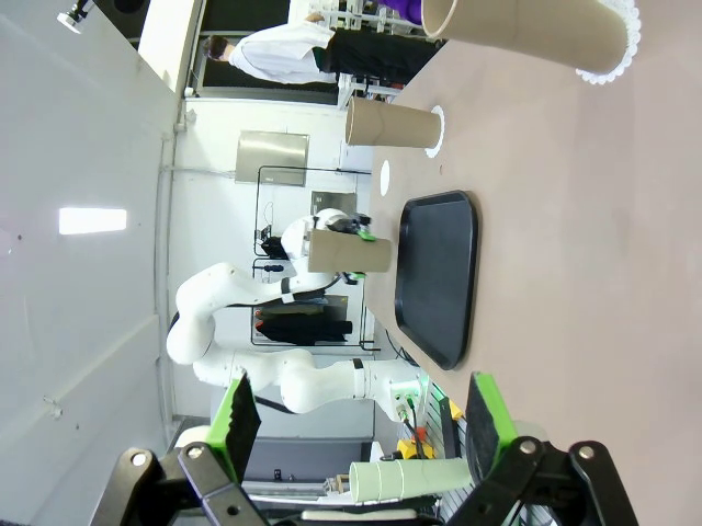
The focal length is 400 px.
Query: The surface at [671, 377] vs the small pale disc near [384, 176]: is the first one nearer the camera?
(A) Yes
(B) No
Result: (A) Yes
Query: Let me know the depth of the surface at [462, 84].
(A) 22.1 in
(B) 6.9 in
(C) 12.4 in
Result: (A) 22.1 in
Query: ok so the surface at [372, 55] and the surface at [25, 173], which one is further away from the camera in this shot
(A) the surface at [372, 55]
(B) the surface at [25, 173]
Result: (A) the surface at [372, 55]
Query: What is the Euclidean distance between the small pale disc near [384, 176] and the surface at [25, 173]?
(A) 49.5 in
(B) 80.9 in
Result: (B) 80.9 in
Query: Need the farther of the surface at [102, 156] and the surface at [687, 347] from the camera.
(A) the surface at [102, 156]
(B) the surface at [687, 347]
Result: (A) the surface at [102, 156]
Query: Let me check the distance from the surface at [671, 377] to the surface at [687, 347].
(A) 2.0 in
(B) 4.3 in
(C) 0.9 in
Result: (C) 0.9 in
